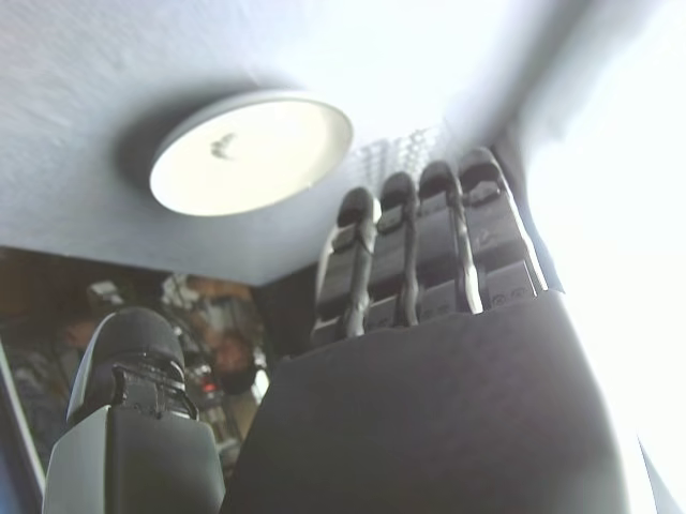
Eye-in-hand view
The spot at x=198, y=77 is at a depth of 23.6 centimeters.
Depth-wise, of the spot at x=538, y=50 and the spot at x=162, y=43, the nearer is the spot at x=162, y=43.
The segment joining the spot at x=198, y=77 and the spot at x=79, y=104 has a length of 7.4 centimeters.
From where the picture was taken, the spot at x=16, y=205 is about 27.2 centimeters away.
